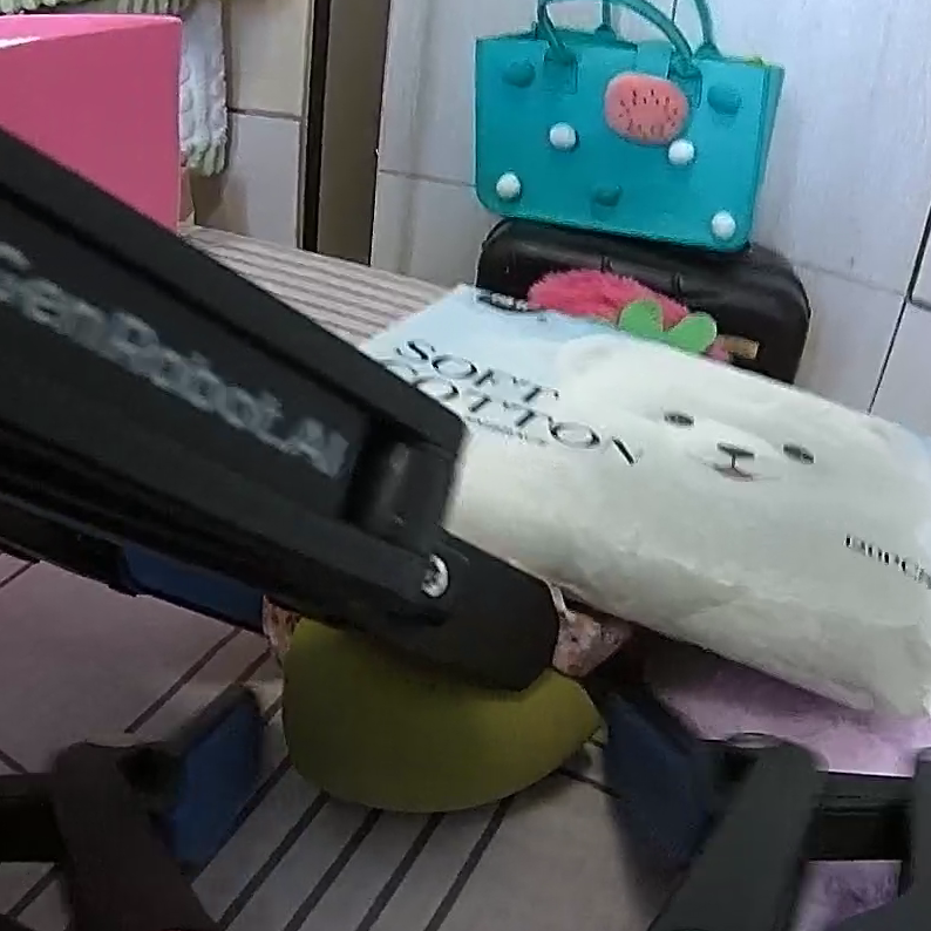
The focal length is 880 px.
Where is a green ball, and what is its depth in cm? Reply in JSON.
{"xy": [430, 727], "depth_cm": 13.9}
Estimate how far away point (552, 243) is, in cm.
86.2
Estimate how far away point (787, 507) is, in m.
0.150
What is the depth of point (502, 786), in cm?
14.7
